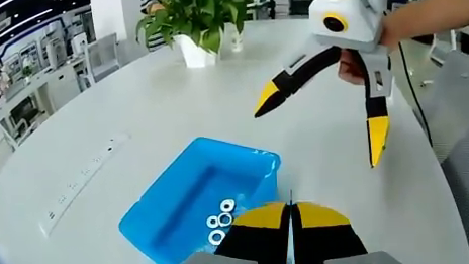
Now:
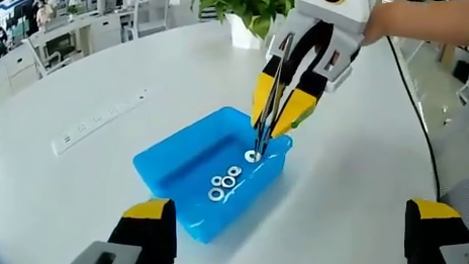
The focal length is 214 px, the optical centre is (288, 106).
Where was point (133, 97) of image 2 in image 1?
[103, 150]
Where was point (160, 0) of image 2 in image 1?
[107, 39]
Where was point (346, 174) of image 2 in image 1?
[344, 172]
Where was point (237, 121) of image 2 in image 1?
[212, 150]
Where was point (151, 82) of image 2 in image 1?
[115, 129]
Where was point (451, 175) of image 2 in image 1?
[447, 138]
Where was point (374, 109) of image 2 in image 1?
[349, 95]
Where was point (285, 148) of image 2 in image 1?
[274, 165]
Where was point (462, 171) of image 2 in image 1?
[458, 133]
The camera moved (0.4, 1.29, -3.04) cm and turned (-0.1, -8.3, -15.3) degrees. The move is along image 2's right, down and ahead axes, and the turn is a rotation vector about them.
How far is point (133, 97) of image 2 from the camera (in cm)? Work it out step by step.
In image 1: (103, 150)
Lens distortion: too large to triangulate
Estimated depth ≈ 38.4 cm
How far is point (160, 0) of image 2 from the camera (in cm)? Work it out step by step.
In image 1: (107, 39)
Lens distortion: too large to triangulate
Estimated depth ≈ 188.4 cm
